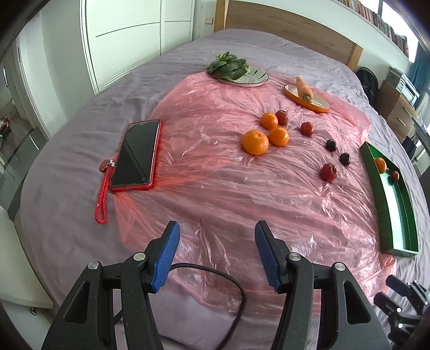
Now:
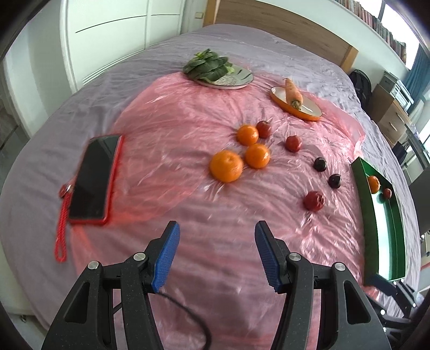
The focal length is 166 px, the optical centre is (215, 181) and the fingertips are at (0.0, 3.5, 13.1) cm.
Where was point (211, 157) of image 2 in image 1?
[241, 136]
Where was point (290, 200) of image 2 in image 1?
[308, 170]
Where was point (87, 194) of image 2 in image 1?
[131, 166]
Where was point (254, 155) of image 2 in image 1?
[276, 136]
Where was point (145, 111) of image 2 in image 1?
[181, 102]
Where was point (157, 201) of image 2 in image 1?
[201, 166]
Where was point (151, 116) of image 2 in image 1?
[187, 105]
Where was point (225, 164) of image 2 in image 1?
[255, 138]
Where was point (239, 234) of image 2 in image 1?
[271, 192]
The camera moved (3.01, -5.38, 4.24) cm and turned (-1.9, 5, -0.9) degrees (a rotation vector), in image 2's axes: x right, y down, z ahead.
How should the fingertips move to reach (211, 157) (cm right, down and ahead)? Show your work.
Match in image 1: (241, 136)
Lens distortion: too large to triangulate
Depth ≈ 24.2 cm
Right of the camera = (x − centre x) × depth / focal length = (211 − 215) × 24.2 / 166 = -0.6 cm
Down from the camera = (y − centre y) × depth / focal length = (157 − 181) × 24.2 / 166 = -3.5 cm
From the fingertips = (right, down, depth) − fingertips = (-0.6, -3.5, 24.2) − (0.0, 3.5, 13.1) = (-0.6, -7.0, 11.1) cm
Between the fingers? no
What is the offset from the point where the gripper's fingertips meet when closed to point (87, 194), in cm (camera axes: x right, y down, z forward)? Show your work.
Match in image 1: (131, 166)
Lens distortion: too large to triangulate
Depth ≈ 18.7 cm
Right of the camera ≈ -18.6 cm
Down from the camera ≈ 1.8 cm
From the fingertips = (right, down, depth) − fingertips = (-18.6, 1.8, 18.7) − (0.0, 3.5, 13.1) = (-18.6, -1.7, 5.6) cm
Between the fingers? no
